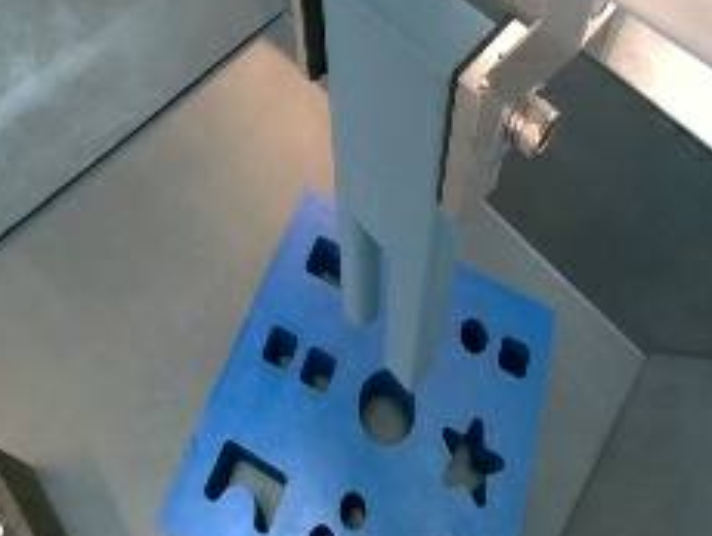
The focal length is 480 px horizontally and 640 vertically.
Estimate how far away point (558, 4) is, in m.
0.092
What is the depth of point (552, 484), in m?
0.388
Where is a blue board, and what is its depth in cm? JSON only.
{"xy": [304, 413], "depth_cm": 35.5}
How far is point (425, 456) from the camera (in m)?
0.346
